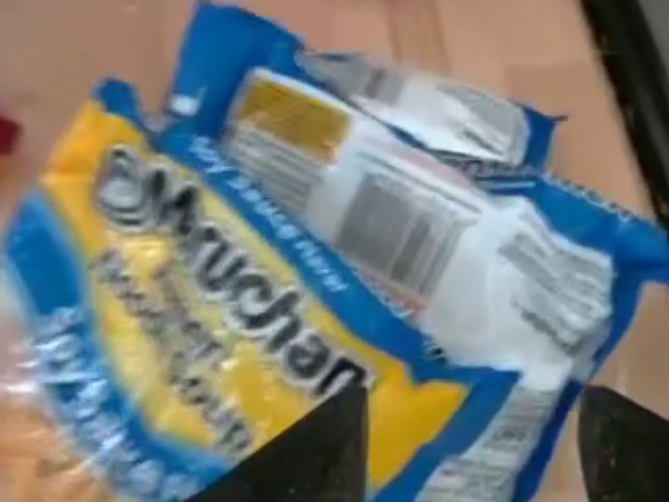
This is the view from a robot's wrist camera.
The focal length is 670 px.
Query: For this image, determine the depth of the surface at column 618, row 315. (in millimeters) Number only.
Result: 170
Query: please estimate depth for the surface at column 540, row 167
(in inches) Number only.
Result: 9.5
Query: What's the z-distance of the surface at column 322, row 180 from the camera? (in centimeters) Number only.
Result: 17.9
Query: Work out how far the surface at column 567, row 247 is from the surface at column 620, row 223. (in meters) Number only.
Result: 0.017
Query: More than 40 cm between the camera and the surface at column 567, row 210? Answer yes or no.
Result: no
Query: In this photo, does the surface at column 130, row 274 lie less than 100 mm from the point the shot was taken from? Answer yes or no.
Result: no
